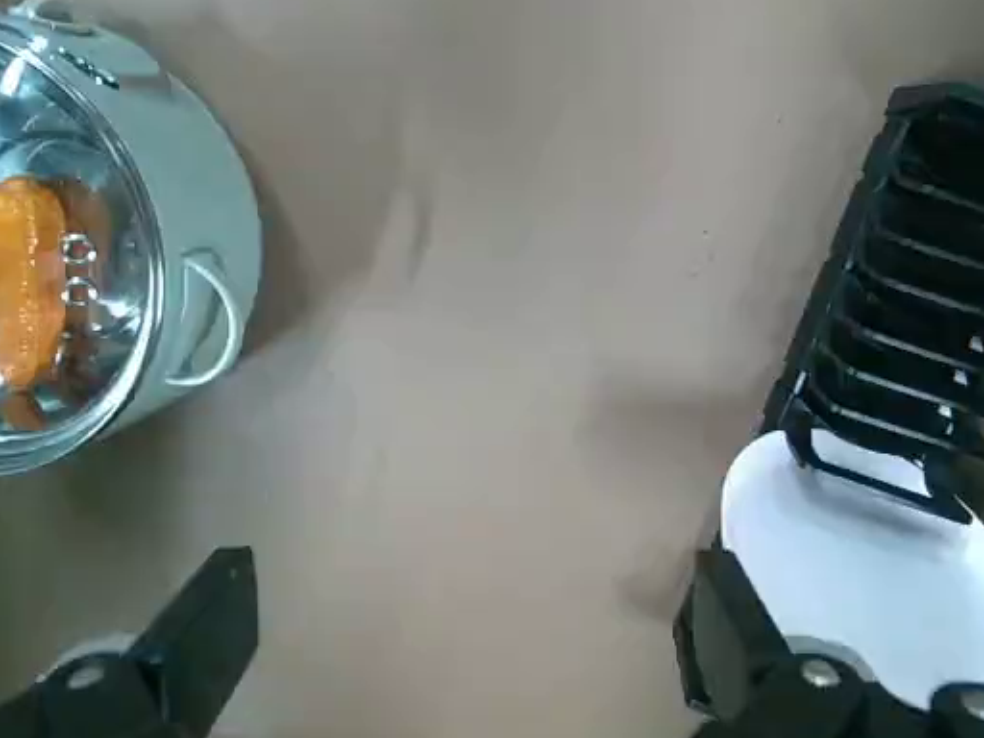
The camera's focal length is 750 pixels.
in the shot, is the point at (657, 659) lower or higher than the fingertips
Lower.
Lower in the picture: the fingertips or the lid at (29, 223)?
The fingertips.
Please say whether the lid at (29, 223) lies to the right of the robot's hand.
No.
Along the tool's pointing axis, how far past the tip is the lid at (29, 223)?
28.5cm.
